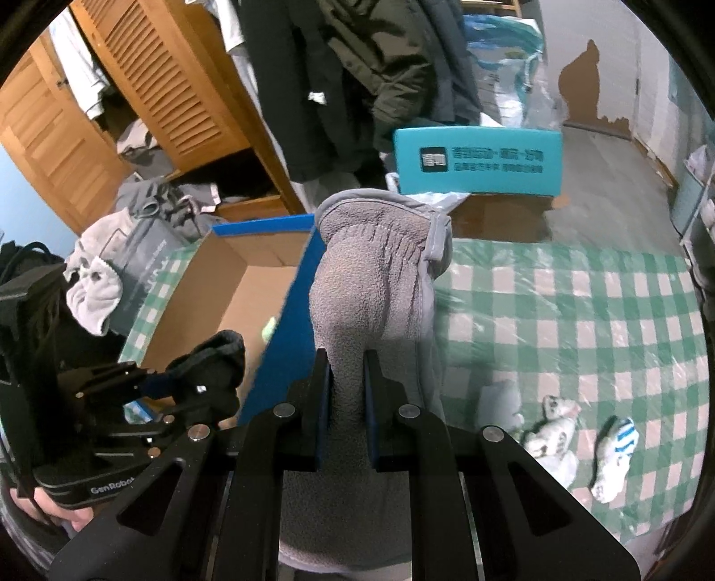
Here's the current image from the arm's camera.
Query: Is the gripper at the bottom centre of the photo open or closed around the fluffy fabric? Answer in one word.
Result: Closed
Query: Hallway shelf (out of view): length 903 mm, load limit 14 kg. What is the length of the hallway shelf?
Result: 903 mm
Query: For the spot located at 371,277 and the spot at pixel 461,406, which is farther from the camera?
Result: the spot at pixel 461,406
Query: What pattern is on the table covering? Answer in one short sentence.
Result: It has a green and white checked pattern.
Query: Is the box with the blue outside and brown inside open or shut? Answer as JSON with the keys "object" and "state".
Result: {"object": "box", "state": "open"}
